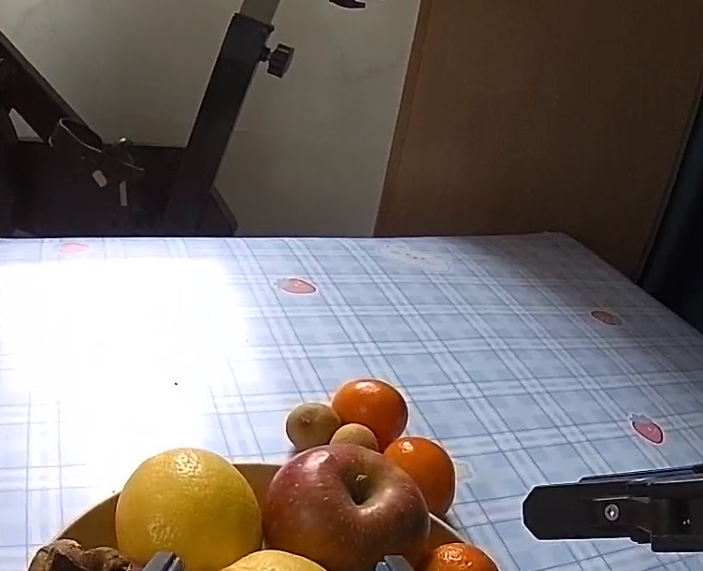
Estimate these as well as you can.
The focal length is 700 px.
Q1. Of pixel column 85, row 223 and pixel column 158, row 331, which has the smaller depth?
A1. pixel column 158, row 331

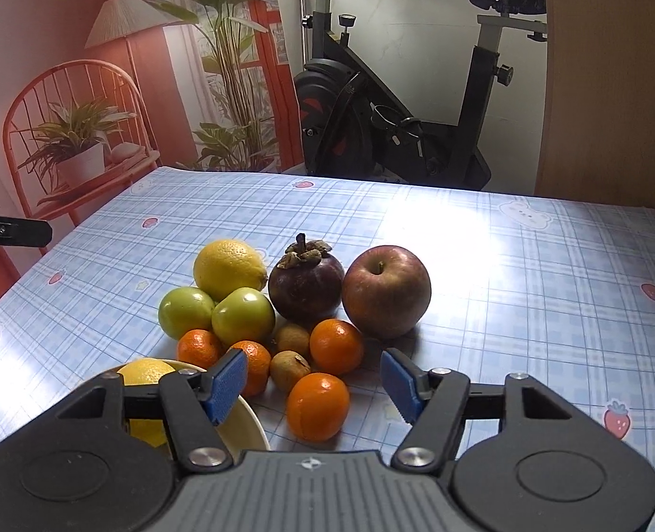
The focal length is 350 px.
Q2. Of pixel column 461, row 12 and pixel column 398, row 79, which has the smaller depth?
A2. pixel column 461, row 12

